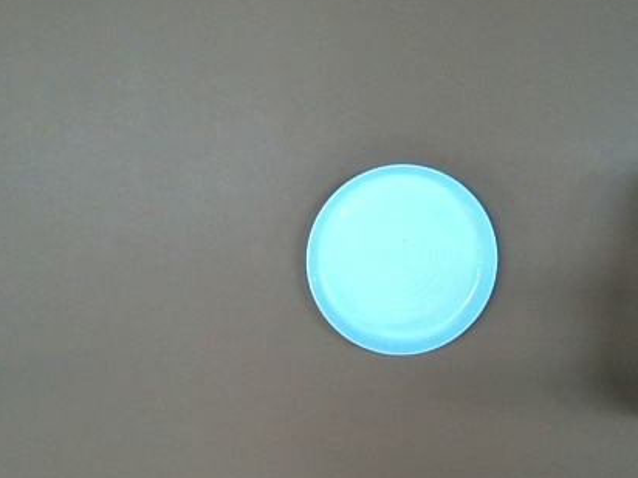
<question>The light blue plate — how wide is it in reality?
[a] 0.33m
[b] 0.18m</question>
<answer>b</answer>
